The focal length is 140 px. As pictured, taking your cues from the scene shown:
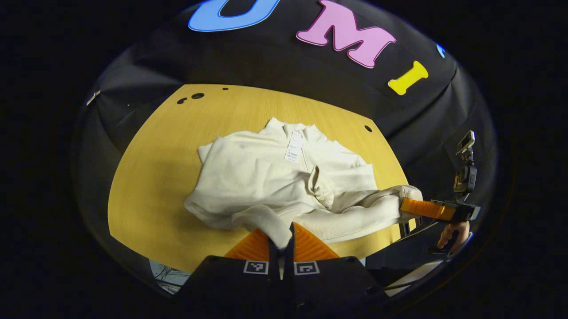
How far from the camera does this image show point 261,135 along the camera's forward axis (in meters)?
0.384

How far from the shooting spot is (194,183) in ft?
0.885

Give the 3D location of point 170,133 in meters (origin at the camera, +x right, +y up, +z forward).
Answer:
(-0.348, 0.103, 0.331)

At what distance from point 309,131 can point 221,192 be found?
0.340 m

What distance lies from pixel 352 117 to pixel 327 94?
0.207 m

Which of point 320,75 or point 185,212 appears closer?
point 185,212

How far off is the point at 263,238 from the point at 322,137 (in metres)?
0.424

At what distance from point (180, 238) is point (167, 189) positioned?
126 millimetres

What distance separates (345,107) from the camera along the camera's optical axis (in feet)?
2.214

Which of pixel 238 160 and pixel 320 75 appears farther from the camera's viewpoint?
pixel 320 75

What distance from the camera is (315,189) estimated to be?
0.297m

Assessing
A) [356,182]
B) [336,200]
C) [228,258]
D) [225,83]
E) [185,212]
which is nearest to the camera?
[228,258]

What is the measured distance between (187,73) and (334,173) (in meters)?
0.792

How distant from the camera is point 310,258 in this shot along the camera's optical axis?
0.071 m

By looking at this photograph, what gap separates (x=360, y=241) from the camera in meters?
0.272

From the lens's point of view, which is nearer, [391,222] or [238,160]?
[391,222]

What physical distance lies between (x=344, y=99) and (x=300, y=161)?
0.490 metres

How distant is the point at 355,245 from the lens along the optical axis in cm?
26.4

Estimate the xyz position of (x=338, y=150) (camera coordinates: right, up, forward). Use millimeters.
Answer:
(186, 48, 450)

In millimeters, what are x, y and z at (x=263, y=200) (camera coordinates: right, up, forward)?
(-39, -88, 282)

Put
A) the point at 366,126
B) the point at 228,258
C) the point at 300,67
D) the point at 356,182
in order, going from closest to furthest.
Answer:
the point at 228,258, the point at 356,182, the point at 300,67, the point at 366,126

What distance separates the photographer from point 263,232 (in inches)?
4.20

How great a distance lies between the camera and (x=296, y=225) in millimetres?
125
